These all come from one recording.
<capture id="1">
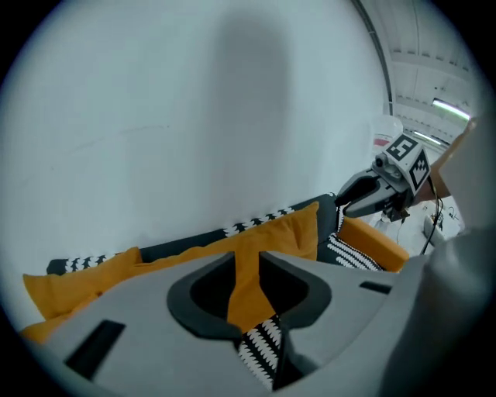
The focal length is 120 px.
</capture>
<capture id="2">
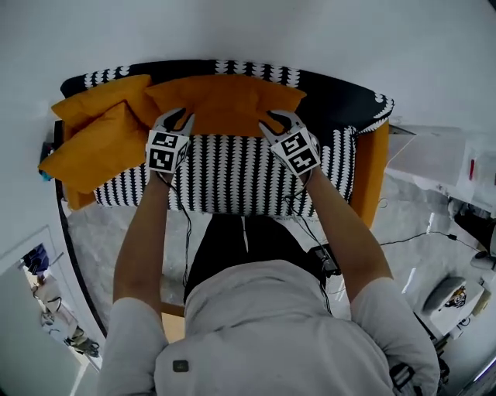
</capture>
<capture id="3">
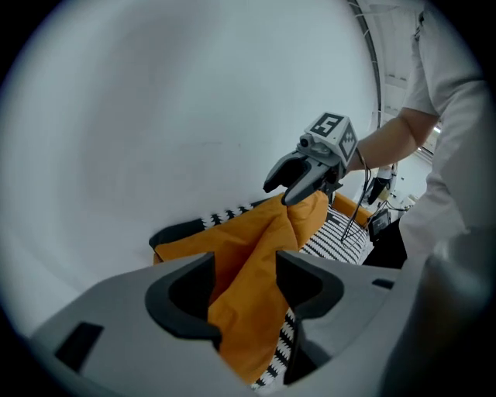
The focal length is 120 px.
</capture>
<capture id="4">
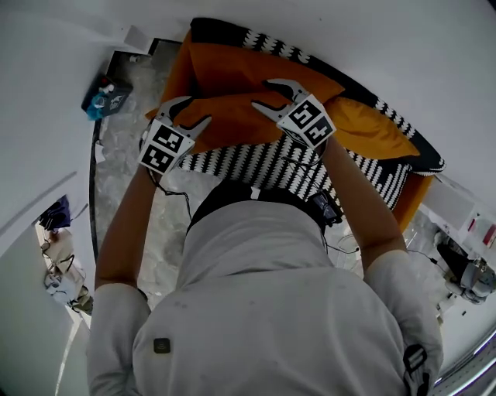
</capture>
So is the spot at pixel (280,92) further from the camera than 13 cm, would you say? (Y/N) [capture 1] Y
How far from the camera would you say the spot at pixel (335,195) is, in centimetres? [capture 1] 69.6 cm
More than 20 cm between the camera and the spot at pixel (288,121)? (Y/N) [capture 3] Y
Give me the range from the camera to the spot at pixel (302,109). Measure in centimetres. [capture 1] 33.0 cm
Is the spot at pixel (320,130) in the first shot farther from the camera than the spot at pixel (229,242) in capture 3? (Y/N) Y
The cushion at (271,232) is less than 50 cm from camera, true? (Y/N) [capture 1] Y
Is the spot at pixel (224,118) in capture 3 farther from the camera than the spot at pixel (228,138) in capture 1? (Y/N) Y
